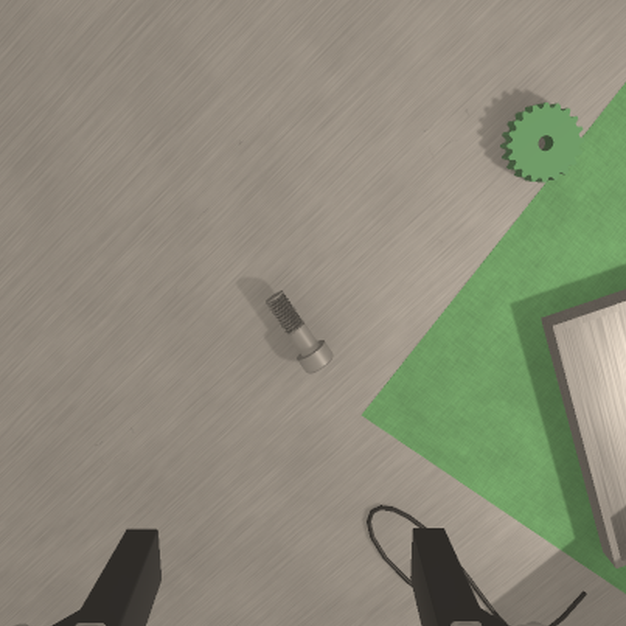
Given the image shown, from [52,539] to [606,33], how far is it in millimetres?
568

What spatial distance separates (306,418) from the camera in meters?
0.497

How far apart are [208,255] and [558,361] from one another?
10.76 inches

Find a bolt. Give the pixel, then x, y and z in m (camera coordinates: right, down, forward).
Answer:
(300, 334), at (-0.009, 0.016, 0.459)

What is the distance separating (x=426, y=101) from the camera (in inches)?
17.37

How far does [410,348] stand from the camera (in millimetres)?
485

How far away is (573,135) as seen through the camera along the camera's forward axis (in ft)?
1.428

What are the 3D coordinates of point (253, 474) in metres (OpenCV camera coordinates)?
(-0.048, 0.130, 0.507)

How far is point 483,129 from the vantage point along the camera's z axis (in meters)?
0.447

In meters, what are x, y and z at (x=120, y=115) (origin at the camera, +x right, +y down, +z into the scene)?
(-0.133, -0.136, 0.437)

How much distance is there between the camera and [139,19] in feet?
1.385

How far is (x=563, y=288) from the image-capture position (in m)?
0.477

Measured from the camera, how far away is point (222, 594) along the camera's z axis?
53.3 cm

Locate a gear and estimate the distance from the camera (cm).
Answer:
(555, 137), 43.5 cm
